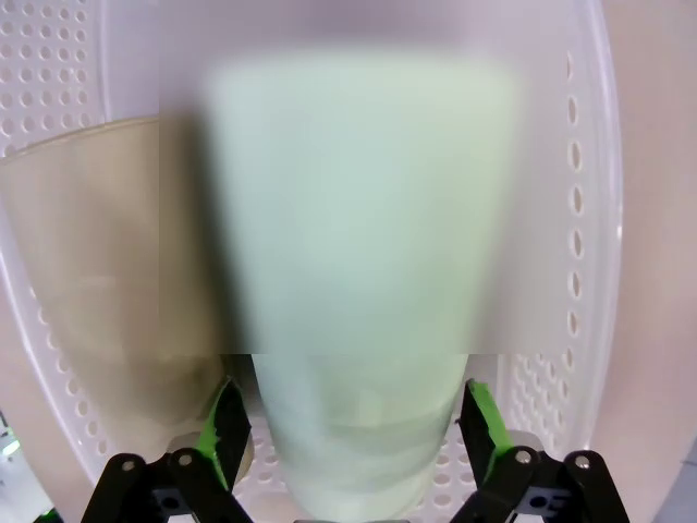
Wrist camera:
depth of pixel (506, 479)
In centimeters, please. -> 8.1 centimeters
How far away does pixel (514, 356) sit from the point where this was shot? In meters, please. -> 0.172 meters
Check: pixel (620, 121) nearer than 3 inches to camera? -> no
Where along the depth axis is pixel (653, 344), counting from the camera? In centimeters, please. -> 15.9 centimeters
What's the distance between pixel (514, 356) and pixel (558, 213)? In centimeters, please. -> 6.9 centimeters
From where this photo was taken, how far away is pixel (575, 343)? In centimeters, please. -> 16.6 centimeters
